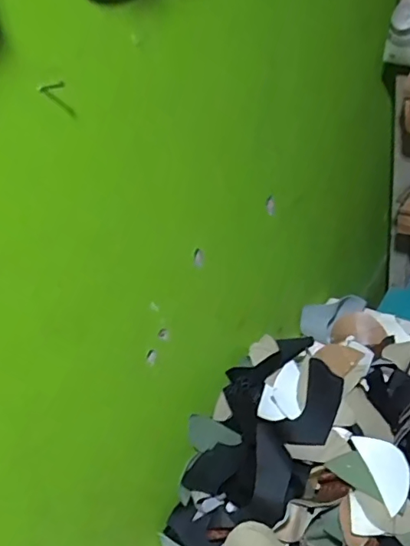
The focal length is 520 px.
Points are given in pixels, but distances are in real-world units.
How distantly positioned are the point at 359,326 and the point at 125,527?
1.448 feet

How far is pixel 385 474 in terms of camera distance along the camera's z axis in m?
0.56

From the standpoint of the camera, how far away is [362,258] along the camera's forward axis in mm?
1076

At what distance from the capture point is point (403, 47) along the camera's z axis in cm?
80.2

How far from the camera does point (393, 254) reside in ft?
3.53

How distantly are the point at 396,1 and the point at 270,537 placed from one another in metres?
0.75

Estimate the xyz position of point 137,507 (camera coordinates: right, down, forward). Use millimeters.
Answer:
(-81, 277, 590)

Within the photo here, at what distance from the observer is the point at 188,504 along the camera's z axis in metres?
0.64

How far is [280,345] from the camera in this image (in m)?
0.72

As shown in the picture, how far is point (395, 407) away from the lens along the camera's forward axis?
2.085ft

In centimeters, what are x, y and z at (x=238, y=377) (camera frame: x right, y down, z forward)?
(4.6, 14.2, 68.9)

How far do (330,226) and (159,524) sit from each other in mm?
600

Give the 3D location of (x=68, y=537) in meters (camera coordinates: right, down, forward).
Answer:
(-0.138, 0.268, 0.507)

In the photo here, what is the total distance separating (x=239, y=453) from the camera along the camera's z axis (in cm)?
64.4

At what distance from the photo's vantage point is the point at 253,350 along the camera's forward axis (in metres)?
0.71
